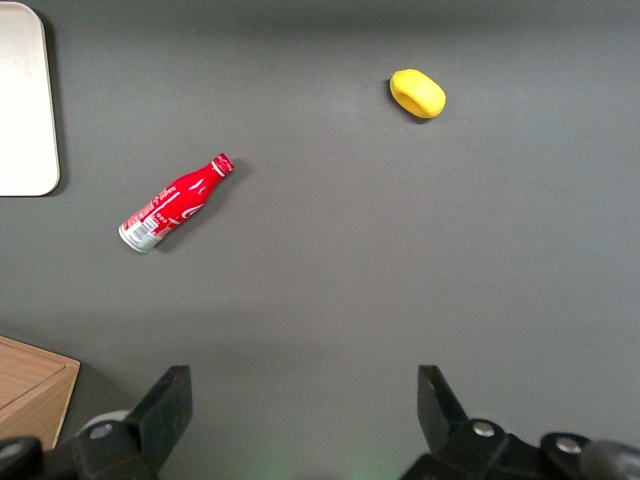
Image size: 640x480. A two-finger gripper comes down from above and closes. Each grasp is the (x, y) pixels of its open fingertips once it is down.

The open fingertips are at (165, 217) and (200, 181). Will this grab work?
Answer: No

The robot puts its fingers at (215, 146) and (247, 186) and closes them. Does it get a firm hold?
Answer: No

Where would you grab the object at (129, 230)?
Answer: [[163, 182], [195, 222]]

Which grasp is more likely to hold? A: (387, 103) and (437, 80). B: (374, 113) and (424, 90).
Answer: A

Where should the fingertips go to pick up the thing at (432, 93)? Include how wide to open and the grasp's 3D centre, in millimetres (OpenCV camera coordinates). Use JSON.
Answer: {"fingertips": [[399, 114], [429, 76]], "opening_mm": 68, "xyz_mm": [132, -213, 563]}

